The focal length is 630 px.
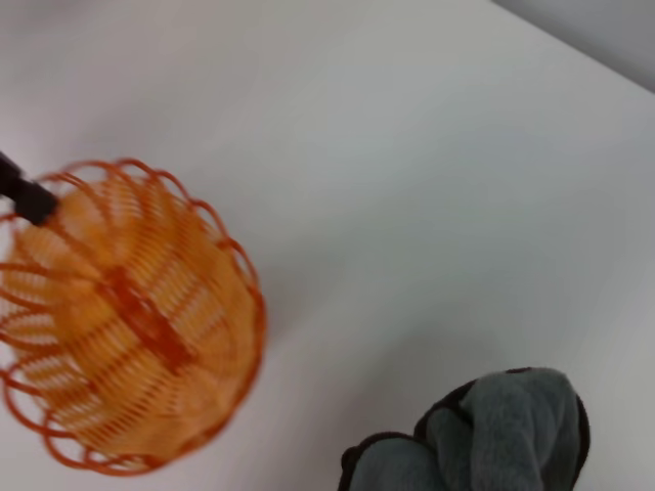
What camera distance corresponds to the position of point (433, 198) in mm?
400

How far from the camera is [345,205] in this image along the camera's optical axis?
40.4 centimetres

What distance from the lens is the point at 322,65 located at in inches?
17.20

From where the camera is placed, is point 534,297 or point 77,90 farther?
point 77,90

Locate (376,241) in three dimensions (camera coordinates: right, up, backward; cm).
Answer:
(4.1, -0.1, -39.7)

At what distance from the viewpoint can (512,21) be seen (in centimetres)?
42.8

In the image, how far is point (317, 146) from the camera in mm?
420

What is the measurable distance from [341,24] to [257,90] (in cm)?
7.5

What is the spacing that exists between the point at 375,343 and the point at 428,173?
0.371 feet

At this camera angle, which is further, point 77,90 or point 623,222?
point 77,90

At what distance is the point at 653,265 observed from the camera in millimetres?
380

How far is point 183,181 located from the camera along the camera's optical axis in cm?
41.9

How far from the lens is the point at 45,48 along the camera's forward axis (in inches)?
18.49

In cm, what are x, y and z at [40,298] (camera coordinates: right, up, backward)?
(-12.9, -2.8, -30.6)

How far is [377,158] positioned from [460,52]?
0.092 meters

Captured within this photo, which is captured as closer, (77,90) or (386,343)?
(386,343)

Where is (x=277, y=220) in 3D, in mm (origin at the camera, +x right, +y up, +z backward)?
(-21, 12, -405)

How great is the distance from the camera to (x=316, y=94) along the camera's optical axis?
1.417ft

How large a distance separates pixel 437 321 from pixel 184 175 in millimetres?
188

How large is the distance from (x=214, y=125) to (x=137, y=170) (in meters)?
0.060
